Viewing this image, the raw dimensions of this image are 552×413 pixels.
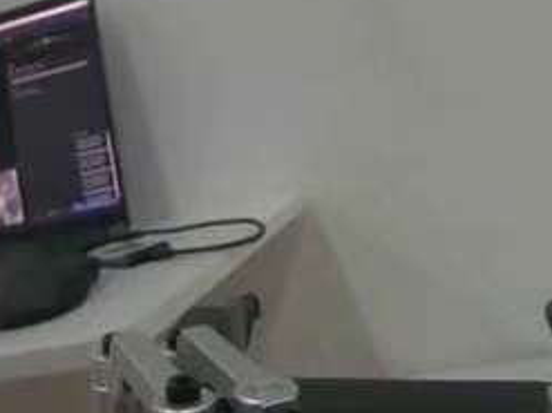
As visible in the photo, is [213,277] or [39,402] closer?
[213,277]

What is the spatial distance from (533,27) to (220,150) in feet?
1.141

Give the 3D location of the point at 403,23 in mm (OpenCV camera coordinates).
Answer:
(124, -178, 694)

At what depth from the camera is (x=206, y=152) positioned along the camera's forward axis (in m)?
0.804

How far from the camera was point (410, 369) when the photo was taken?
77.4cm

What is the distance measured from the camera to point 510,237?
70.3 centimetres

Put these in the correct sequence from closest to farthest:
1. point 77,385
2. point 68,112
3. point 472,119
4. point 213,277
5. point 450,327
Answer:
point 213,277, point 472,119, point 450,327, point 68,112, point 77,385

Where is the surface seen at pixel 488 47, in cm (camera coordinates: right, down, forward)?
(20.2, -15.0, 67.0)

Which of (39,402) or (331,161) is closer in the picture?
(331,161)

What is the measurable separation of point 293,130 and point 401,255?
6.65 inches

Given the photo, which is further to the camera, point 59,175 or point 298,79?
point 59,175

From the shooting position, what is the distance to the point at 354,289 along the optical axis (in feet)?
2.551

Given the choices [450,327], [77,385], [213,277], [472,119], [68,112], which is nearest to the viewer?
[213,277]

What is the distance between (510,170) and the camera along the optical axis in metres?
0.688

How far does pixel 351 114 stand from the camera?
28.93 inches

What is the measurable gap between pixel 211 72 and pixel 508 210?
0.338 m

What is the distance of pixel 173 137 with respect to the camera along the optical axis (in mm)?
815

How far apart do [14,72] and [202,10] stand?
21.9cm

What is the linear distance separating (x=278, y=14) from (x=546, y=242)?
35.0 cm

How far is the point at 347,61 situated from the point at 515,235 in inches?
9.40

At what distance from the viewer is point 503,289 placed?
71.7 centimetres

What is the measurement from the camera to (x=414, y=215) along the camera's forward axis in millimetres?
735

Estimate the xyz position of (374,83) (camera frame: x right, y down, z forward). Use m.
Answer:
(0.098, -0.122, 0.719)
